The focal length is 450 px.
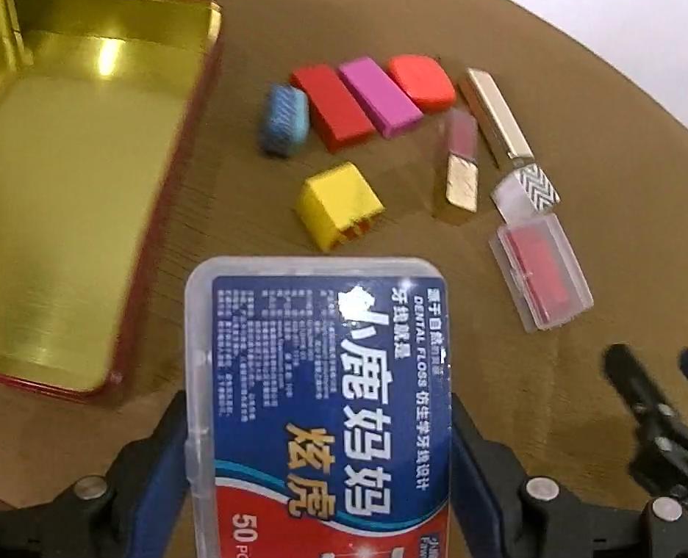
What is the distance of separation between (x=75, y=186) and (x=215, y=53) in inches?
4.37

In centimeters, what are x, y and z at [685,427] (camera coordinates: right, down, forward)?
(14.9, 6.5, 14.8)

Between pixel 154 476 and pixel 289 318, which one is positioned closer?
pixel 154 476

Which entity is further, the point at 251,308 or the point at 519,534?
the point at 251,308

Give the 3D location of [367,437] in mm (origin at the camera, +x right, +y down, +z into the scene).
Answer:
(6, 35, 97)

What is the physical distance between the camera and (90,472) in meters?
0.174

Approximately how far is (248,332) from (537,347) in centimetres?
22.2

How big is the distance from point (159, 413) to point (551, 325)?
22.9 cm

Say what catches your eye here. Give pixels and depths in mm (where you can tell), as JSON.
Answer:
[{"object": "pink block", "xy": [381, 95], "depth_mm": 276}, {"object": "yellow block", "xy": [340, 204], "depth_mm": 222}, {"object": "tin", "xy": [15, 204], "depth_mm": 202}, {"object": "clear case", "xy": [542, 274]}, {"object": "floss box", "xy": [320, 446], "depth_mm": 95}, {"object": "red block", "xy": [333, 106], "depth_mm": 262}]

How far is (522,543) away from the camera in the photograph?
6.9 centimetres

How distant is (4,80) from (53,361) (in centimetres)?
20.1

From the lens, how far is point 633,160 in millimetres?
366

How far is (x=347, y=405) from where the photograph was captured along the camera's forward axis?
0.097 meters

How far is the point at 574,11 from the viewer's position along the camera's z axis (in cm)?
41.1

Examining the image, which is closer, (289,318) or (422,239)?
(289,318)

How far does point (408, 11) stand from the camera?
34.2 centimetres

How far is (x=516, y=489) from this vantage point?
80 millimetres

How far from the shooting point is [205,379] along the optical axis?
0.305 ft
